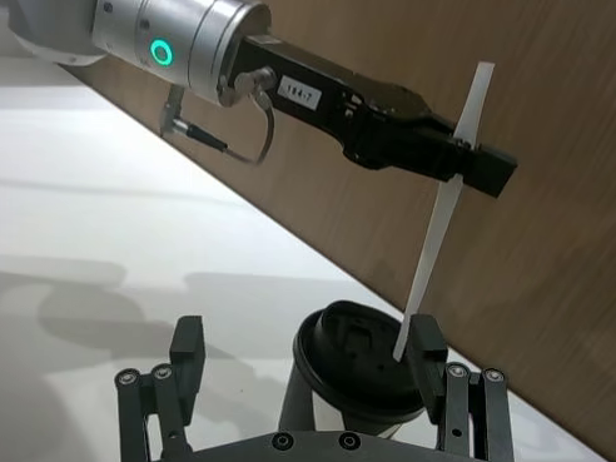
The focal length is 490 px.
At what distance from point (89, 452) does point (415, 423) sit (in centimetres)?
25.5

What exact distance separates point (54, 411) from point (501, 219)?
15.65 inches

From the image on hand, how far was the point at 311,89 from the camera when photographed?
236 millimetres

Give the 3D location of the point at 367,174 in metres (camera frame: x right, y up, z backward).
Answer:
(0.064, 0.061, -0.540)

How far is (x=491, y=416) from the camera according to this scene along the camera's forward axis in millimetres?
141

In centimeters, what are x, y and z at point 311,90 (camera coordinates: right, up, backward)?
(0.1, 6.7, -23.7)

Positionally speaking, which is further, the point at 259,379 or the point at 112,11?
the point at 259,379

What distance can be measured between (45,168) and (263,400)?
0.401 meters

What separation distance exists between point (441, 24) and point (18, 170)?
48.5 centimetres

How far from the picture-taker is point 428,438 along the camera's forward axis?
1.329 feet

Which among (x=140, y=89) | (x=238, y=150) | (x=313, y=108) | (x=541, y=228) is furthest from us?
(x=140, y=89)

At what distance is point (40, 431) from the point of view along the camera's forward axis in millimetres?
299

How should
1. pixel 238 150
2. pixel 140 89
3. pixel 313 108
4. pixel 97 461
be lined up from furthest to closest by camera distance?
pixel 140 89 > pixel 238 150 > pixel 97 461 > pixel 313 108

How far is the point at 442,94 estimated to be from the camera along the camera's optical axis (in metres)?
0.470

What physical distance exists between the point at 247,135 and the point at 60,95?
1.202ft

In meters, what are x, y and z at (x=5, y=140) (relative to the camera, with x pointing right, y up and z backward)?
(-0.388, 0.116, -0.602)

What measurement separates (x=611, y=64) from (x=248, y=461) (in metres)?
0.408

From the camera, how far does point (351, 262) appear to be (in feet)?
1.903

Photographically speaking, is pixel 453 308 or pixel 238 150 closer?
pixel 453 308

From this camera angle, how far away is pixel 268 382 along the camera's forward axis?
1.309 ft

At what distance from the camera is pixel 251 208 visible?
647 millimetres

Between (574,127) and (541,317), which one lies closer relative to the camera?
(574,127)

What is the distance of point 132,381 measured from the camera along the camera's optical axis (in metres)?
0.145
